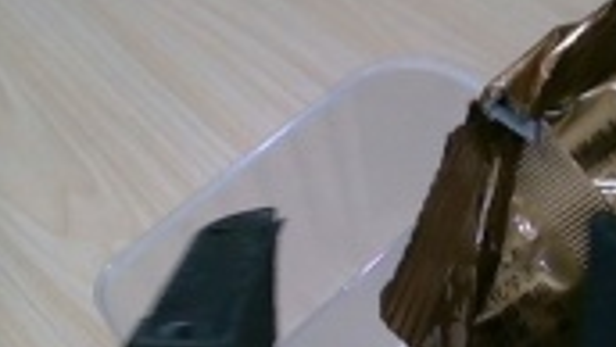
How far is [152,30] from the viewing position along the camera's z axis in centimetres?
41.2

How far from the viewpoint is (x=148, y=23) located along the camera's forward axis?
0.42 meters

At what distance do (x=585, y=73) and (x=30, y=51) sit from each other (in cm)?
35.9

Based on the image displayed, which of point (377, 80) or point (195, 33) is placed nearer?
point (377, 80)

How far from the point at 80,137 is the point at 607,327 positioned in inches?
12.47

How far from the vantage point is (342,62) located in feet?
1.25

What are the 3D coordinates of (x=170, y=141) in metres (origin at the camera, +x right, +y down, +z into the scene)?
(-0.062, -0.014, 0.362)

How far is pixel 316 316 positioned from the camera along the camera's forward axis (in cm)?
28.6

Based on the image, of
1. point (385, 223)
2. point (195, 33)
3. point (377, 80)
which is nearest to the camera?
point (377, 80)

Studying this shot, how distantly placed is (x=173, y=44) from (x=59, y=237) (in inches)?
4.73

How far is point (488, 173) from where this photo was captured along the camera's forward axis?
0.11 meters

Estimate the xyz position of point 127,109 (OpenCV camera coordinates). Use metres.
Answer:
(-0.085, -0.030, 0.379)

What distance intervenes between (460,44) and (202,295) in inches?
12.57

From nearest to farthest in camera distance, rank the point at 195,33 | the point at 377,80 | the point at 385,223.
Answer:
the point at 377,80
the point at 385,223
the point at 195,33

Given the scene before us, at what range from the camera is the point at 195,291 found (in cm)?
8.0

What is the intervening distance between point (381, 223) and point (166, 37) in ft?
0.58

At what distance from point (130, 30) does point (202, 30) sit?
0.04 meters

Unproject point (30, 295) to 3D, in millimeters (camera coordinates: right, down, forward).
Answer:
(-112, 50, 319)

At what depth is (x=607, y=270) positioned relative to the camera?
0.09 metres

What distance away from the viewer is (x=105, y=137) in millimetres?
368

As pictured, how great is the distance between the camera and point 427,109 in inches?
10.11

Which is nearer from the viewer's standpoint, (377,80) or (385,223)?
(377,80)
